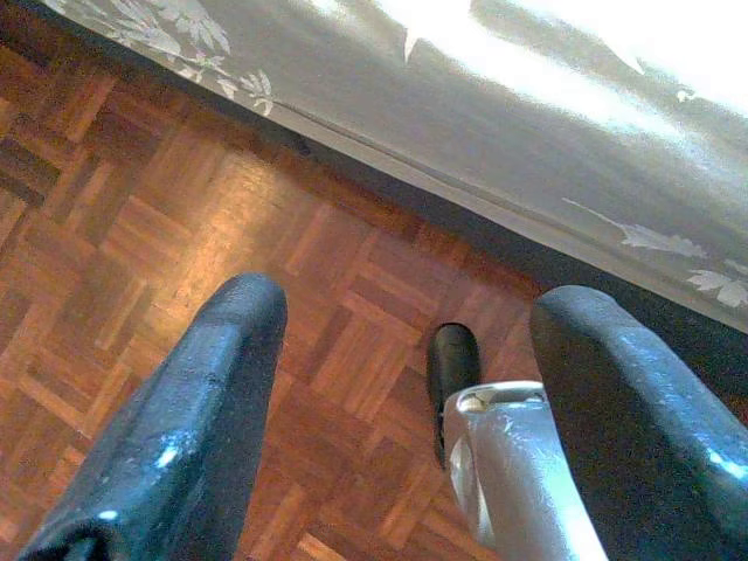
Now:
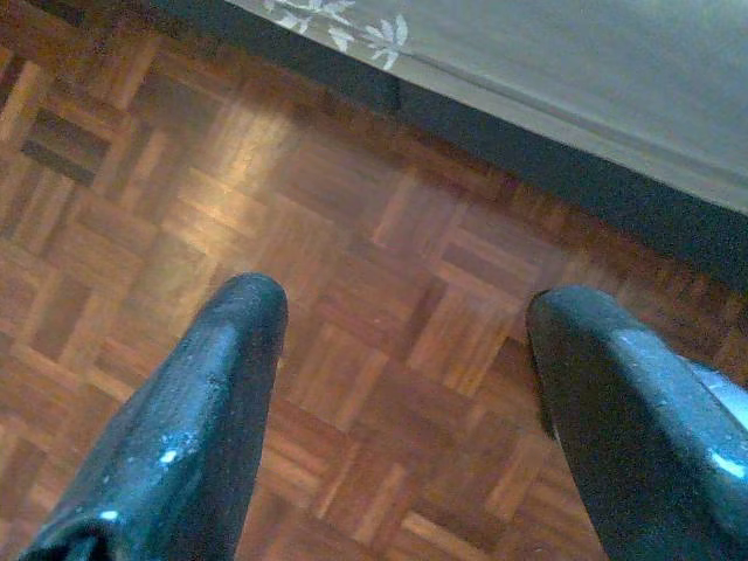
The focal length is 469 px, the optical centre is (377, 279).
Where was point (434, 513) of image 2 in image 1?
[329, 537]
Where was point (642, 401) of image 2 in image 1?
on the gripper
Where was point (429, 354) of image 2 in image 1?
[332, 379]
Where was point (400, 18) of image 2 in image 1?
[261, 72]
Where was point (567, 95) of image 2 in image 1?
[389, 142]
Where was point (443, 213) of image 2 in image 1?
[352, 247]
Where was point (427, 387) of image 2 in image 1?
[328, 410]
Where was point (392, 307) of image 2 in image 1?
[300, 333]
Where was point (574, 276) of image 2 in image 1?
[470, 311]
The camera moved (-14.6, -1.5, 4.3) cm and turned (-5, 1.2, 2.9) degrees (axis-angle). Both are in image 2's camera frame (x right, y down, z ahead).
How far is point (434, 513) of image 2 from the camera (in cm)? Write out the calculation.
Match in image 1: (329, 537)
Lens distortion: small
Without the rotation = (329, 537) rotated by (5, -1.2, -2.9) degrees = (333, 489)
Disparity in x = 333 − 434 = -101 px
Pixels from centre = 333 − 377 = -44 px
Depth = (focal length × move right − pixels from centre × move ahead) / disparity = (469 × (-14.6) − (-44) × 4.3) / (-101) = (-6847.4 − (-189.2)) / (-101) = -6658.2 / (-101) = 65.9 cm
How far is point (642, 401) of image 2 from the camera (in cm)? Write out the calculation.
Match in image 1: it moves with the camera, so can't triangulate
Depth by eye ≈ 6.3 cm
